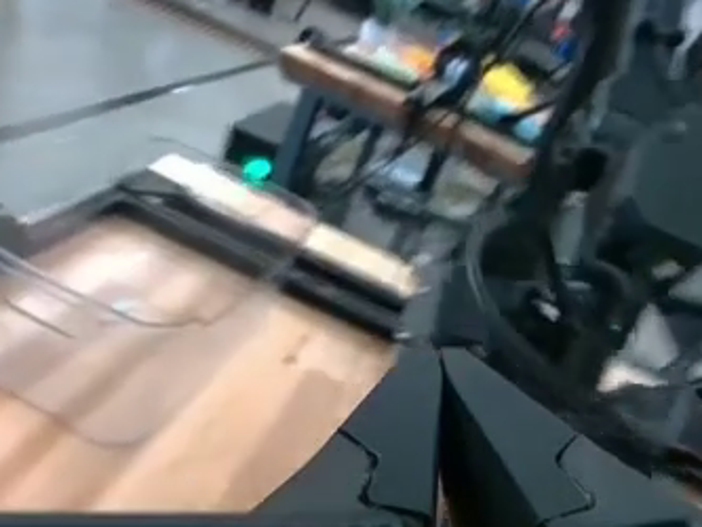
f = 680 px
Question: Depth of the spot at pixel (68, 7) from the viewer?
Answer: 429 cm

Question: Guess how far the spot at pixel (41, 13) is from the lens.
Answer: 398 cm

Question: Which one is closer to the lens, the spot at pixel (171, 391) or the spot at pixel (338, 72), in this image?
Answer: The spot at pixel (171, 391)

